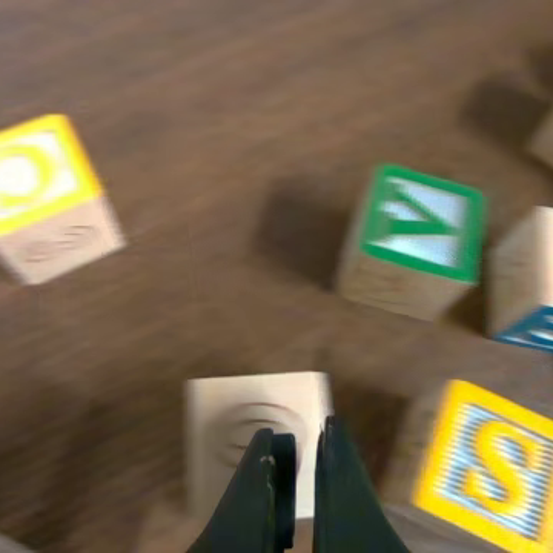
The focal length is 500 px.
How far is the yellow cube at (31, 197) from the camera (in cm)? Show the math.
Physical span: about 4.2 cm
Endpoints: (2, 130), (64, 272)
Span in pixels = sqrt((64 - 2)^2 + (272 - 130)^2) = 155 px
Depth = focal length * physical span / span in pixels = 500 * 4.2 / 155 = 13.5 cm
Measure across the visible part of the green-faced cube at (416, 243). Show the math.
Physical span: about 4.1 cm
Endpoints: (397, 312), (435, 178)
Span in pixels = sqrt((435 - 397)^2 + (312 - 178)^2) = 139 px
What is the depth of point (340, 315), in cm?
15.3
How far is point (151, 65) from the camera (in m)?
0.188
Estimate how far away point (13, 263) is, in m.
0.135
